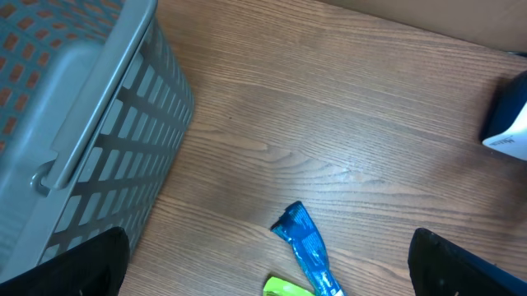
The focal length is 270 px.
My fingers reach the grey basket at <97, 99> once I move 9 cm to the left, 3 cm up and 8 cm forward.
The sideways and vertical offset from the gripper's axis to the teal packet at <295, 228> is 4 cm to the right and 20 cm down.
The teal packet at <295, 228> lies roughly 30 cm from the fingertips.
